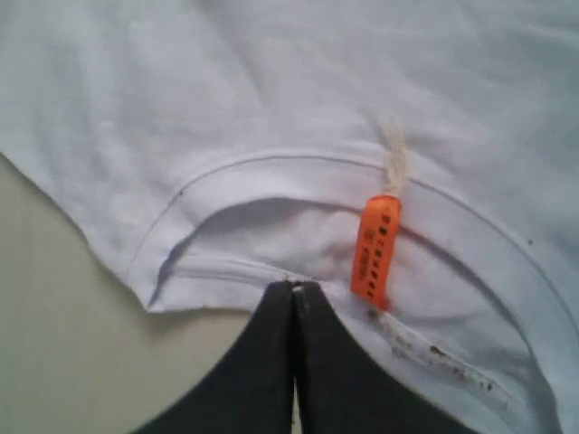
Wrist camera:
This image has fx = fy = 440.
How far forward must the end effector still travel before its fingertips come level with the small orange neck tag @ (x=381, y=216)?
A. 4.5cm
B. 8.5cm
A
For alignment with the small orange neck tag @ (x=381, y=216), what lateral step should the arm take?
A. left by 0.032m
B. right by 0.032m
B
